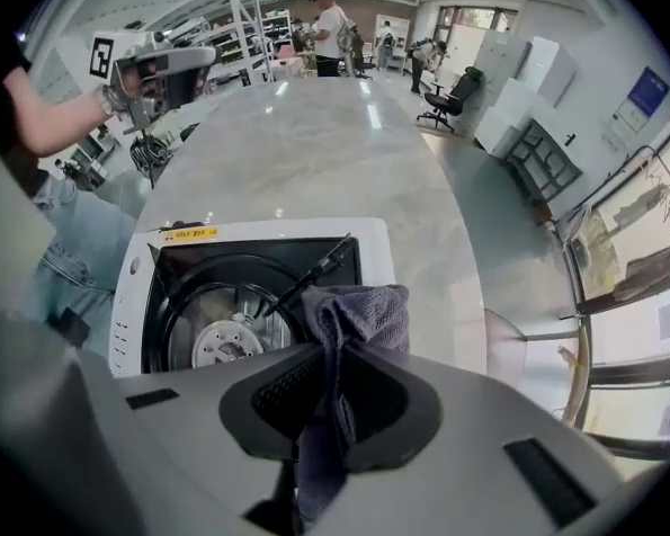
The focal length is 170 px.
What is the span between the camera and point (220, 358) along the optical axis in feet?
0.384

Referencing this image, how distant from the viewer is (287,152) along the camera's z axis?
0.986ft

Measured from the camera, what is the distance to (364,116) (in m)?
0.354

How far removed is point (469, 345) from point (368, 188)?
0.936 feet

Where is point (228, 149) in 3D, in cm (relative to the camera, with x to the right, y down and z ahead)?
(-25.3, -27.7, 31.3)

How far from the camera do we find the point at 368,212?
25.3 centimetres

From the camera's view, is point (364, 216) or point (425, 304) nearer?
point (425, 304)

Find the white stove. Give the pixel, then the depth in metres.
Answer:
(256, 233), 0.145 metres

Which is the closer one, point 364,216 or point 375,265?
point 375,265

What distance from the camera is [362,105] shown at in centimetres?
37.9

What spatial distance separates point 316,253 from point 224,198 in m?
0.249

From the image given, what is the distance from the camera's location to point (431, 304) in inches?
8.24

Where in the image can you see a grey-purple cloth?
(363, 314)

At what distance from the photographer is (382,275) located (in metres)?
0.138

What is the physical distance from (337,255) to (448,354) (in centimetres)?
20.0

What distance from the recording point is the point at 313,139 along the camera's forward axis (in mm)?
315

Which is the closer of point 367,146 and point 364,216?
point 364,216

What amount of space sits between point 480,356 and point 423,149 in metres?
0.418

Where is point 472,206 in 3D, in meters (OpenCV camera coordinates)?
(1.151, -0.506, 1.151)
